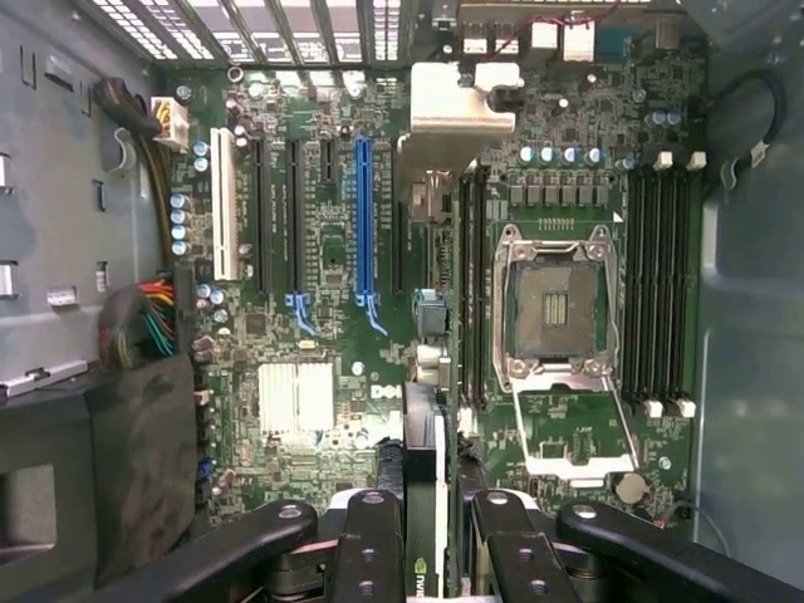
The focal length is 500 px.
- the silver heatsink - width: 4.4 centimetres
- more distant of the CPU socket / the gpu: The CPU socket
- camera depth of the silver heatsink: 29.6 centimetres
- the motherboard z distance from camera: 29.6 centimetres
